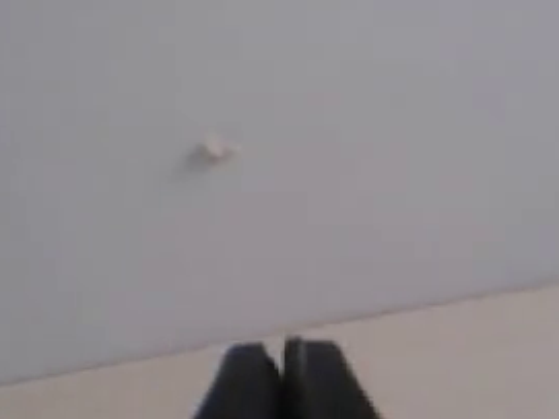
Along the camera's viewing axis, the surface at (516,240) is 63.5cm out.
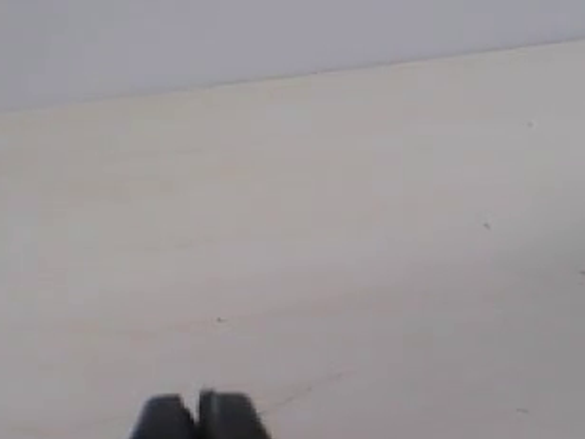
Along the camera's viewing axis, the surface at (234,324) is 44.5cm out.
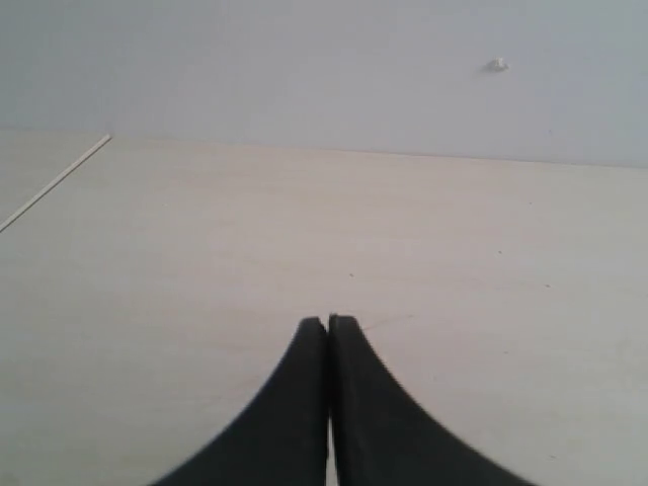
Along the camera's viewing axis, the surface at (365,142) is 67.7cm out.
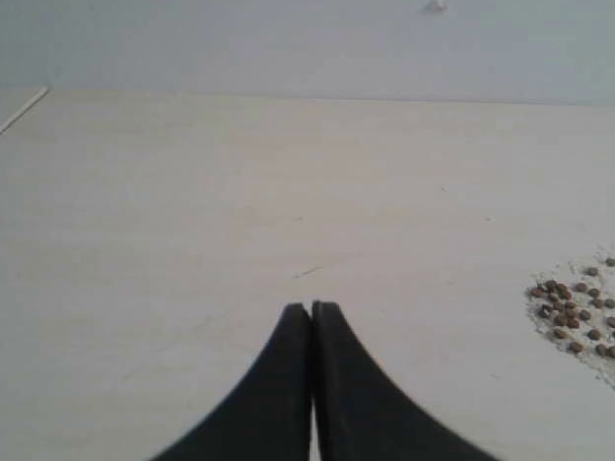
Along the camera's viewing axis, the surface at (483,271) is 39.3cm out.
